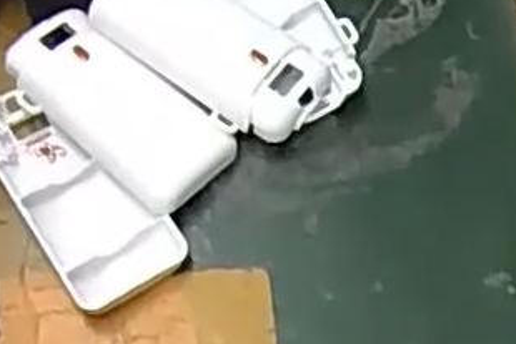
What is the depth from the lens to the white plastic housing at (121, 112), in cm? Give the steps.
Edge pixels: (32, 26), (206, 184)
Real span across the line of sight: about 9.2 cm
Apparent span = sqrt((206 - 32)^2 + (184 - 26)^2) = 235 px
Focal length: about 1100 px
Distance = focal length * real span / apparent span = 1100 * 9.2 / 235 = 43.1 cm
